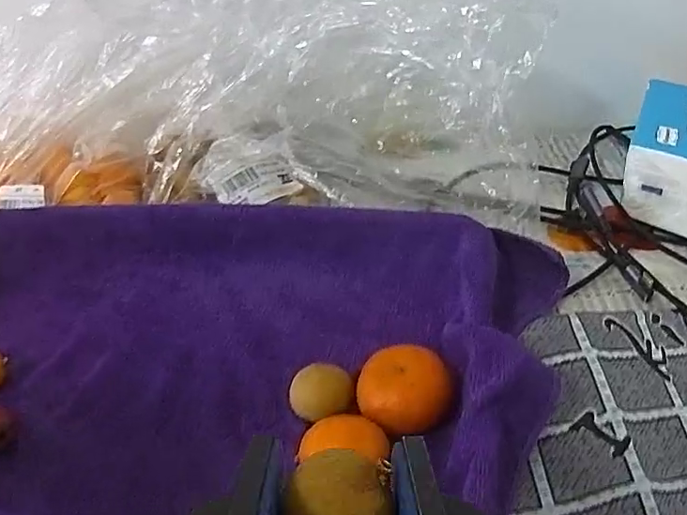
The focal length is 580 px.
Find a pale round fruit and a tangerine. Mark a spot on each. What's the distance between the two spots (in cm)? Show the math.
Pale round fruit: at (321, 391), depth ≈ 24.8 cm
Tangerine: at (404, 387), depth ≈ 23.7 cm
Difference in the image plane ≈ 3.5 cm
Depth difference = 24.8 - 23.7 = 1.1 cm
Distance = √(difference in the image plane² + depth difference²) = √(3.5² + 1.1²) = 3.7 cm
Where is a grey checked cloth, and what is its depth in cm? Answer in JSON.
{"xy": [653, 419], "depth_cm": 24.3}
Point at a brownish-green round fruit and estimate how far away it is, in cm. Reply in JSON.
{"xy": [337, 514], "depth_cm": 10.3}
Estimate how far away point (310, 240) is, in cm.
32.3
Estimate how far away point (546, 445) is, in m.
0.243
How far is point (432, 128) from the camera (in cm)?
38.2
